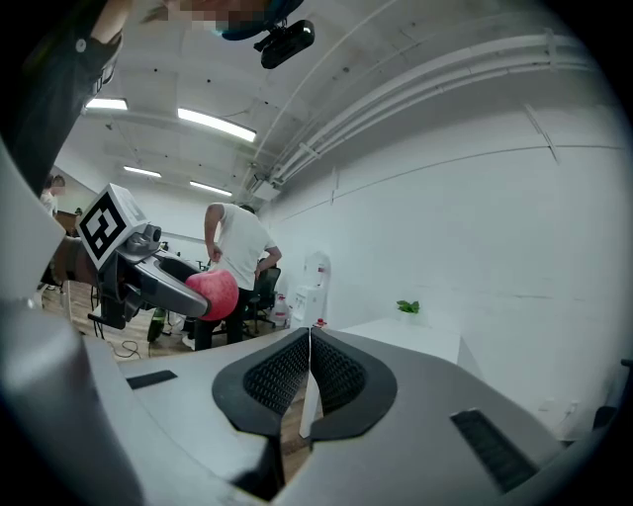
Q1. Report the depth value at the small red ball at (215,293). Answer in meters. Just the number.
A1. 0.17

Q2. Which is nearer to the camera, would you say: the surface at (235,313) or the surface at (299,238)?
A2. surface at (235,313)

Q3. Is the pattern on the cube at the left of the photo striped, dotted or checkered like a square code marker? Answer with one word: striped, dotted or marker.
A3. Marker

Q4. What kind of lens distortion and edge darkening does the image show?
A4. Fisheye curving with dark corners

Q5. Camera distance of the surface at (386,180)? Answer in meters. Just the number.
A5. 1.42

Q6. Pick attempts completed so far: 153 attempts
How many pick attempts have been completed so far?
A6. So far, 153 pick attempts have been completed.

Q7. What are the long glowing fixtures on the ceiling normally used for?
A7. Lighting the room

